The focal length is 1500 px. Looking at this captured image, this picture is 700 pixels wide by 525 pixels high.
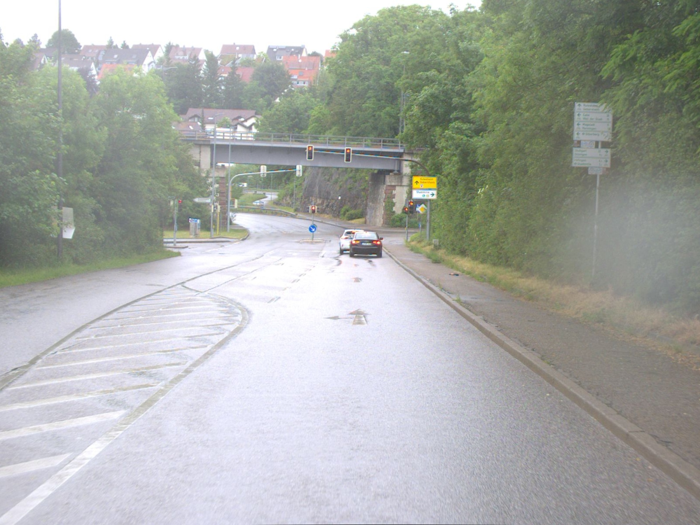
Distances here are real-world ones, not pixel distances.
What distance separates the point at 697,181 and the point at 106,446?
12129 mm

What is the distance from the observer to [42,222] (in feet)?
154

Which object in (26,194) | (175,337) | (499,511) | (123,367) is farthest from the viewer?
(26,194)

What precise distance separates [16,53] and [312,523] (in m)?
45.4

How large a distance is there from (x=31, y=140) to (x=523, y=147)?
53.4 feet

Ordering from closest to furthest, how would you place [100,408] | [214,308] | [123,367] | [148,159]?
[100,408], [123,367], [214,308], [148,159]

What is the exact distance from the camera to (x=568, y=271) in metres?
37.5

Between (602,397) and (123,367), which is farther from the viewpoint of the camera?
(123,367)

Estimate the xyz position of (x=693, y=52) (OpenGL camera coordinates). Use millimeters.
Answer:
(5228, 3184, -22751)

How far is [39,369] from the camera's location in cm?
1637

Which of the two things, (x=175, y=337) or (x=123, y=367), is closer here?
(x=123, y=367)

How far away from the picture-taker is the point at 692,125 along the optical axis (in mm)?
20882

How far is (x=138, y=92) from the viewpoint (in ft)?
215

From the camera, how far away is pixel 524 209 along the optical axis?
5112cm

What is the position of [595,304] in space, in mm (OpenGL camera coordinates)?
(4716, -796, -28689)

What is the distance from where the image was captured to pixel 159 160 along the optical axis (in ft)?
228

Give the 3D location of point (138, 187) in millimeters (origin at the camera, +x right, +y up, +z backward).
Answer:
(-9475, 3316, -67334)

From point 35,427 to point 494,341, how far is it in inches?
410

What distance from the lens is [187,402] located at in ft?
44.0

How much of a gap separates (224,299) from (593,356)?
15.2 meters

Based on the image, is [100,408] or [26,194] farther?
[26,194]

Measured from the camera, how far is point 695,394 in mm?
13960

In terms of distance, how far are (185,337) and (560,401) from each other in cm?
860
